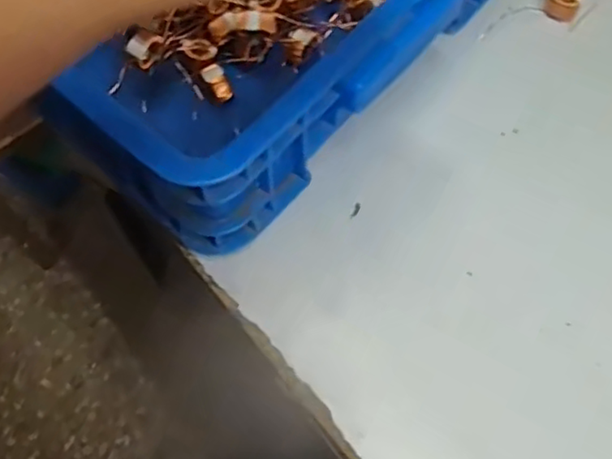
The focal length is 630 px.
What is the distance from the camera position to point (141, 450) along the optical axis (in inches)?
41.03

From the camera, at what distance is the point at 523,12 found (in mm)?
455

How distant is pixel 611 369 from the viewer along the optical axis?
355 mm

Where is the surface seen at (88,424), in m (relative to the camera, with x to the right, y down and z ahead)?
(-0.343, 0.299, 1.041)

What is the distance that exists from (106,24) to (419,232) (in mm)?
241

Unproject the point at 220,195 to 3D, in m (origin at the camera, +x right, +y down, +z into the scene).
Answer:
(-0.044, -0.019, 0.324)

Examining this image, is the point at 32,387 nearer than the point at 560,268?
No

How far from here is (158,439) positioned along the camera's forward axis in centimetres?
105.2

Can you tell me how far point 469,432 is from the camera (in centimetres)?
34.7

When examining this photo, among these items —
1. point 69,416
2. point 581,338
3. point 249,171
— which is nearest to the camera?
point 249,171

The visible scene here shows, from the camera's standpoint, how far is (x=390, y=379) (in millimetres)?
361

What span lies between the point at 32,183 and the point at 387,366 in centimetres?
98.8

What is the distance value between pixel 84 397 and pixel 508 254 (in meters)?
0.858

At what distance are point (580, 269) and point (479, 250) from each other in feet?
0.193

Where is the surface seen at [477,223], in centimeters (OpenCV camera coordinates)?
(10.6, -0.6, 39.4)

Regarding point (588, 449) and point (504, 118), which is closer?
point (588, 449)

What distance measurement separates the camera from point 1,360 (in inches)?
42.65

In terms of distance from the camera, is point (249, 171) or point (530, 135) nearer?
point (249, 171)

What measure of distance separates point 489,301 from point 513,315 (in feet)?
0.048

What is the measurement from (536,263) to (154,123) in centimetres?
25.1

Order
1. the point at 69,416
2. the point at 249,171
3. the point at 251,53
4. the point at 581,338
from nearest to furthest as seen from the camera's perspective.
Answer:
1. the point at 249,171
2. the point at 581,338
3. the point at 251,53
4. the point at 69,416

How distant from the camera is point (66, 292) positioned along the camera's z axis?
3.686ft

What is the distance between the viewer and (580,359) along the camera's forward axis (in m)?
0.357
